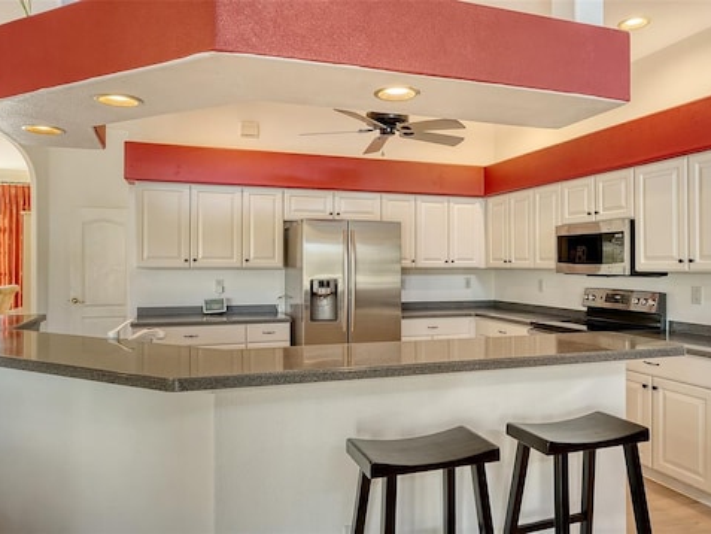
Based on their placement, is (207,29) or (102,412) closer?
(207,29)

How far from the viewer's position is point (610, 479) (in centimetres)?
233

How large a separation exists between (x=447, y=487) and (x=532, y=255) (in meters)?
3.28

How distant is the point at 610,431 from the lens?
193cm

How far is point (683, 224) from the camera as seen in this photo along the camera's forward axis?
331cm

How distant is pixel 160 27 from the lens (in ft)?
4.89

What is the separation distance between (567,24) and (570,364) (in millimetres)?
1226

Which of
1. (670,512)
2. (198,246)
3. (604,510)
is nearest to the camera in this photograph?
(604,510)

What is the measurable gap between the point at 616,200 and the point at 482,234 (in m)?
1.72

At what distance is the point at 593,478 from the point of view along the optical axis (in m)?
2.06

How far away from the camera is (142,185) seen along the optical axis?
14.9 feet

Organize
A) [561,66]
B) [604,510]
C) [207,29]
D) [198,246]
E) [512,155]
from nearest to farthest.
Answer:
[207,29], [561,66], [604,510], [198,246], [512,155]

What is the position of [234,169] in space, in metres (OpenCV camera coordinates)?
(-1.05, -0.85, 4.68)

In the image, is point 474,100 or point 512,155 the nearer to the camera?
point 474,100

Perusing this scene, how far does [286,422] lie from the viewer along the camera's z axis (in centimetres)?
193

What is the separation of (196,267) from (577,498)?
3.45 metres

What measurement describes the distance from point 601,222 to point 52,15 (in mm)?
3565

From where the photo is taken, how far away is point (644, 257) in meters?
3.59

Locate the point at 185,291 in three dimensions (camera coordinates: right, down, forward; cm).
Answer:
(-156, 22, 493)

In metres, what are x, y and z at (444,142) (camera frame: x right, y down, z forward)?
(0.64, -0.89, 3.86)

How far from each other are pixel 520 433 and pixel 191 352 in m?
1.22

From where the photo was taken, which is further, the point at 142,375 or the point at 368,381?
the point at 368,381

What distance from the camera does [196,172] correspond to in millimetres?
4576
